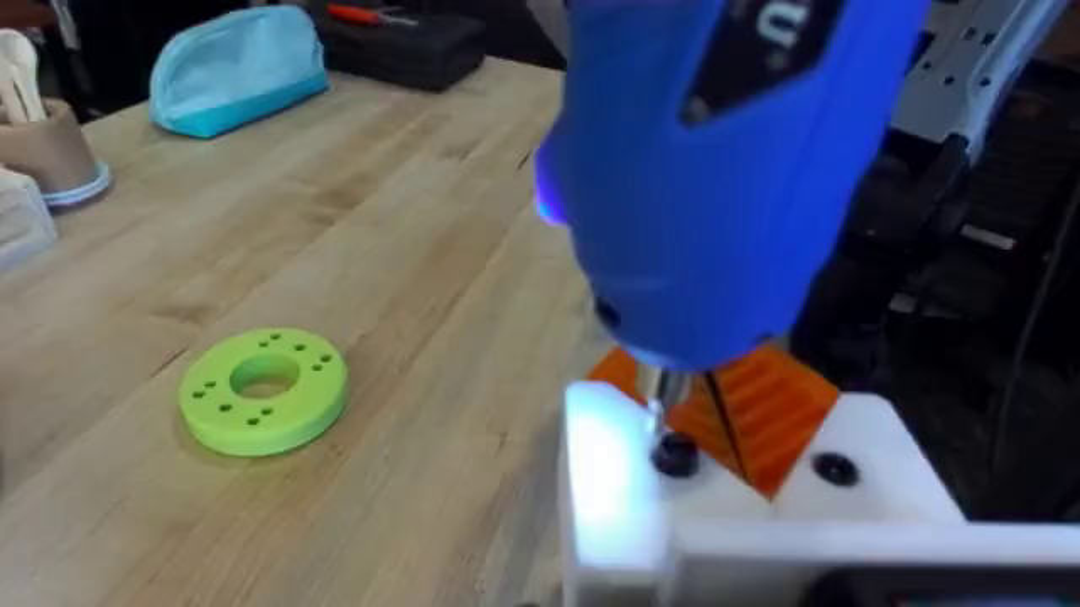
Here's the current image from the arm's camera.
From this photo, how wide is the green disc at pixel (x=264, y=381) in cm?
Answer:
roughly 8.7 cm
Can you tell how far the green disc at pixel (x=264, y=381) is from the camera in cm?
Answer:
roughly 36.6 cm
